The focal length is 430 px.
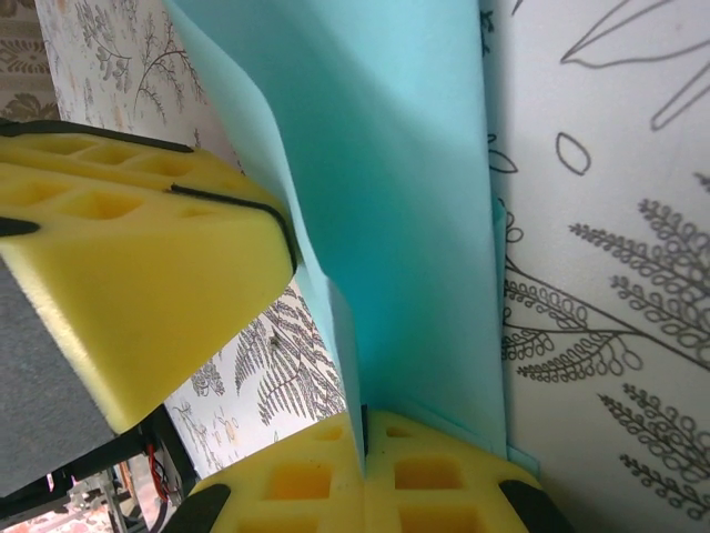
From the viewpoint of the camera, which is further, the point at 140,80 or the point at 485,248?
the point at 140,80

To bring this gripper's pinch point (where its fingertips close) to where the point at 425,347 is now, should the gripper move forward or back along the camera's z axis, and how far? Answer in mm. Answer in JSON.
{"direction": "back", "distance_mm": 18}

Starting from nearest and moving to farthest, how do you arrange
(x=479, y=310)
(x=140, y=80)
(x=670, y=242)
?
(x=670, y=242) < (x=479, y=310) < (x=140, y=80)

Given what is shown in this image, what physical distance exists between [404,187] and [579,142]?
2.6 centimetres

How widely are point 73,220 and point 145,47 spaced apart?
5.47 inches

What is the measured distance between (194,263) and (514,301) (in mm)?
49

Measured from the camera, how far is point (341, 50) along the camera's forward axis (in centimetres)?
7.1

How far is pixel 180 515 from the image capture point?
5.5 cm

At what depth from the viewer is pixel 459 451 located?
0.235ft

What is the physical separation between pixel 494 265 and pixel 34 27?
578 millimetres

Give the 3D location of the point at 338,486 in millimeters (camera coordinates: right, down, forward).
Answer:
(-3, 32, 62)

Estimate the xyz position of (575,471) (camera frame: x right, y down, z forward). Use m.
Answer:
(0.031, 0.029, 0.061)

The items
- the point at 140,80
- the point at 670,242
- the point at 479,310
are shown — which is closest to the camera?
the point at 670,242

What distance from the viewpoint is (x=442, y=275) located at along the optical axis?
6.8 centimetres

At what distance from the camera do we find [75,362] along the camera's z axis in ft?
0.206

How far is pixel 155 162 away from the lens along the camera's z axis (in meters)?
0.092

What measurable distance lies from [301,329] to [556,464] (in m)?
0.072

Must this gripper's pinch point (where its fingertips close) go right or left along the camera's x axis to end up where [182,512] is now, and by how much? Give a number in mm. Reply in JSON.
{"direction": "left", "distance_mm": 25}

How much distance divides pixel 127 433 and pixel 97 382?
338 mm

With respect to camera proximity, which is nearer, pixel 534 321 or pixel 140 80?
pixel 534 321

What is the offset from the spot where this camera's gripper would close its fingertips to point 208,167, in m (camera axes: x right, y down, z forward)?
(-0.034, -0.057, 0.000)

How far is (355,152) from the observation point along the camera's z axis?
0.075 m

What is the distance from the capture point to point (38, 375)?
64 mm

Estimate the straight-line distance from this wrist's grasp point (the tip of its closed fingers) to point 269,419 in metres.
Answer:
0.072

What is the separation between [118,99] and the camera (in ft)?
0.733

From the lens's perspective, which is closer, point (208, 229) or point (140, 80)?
point (208, 229)

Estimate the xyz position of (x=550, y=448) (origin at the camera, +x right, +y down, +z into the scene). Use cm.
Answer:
(2.8, 2.7, 6.3)
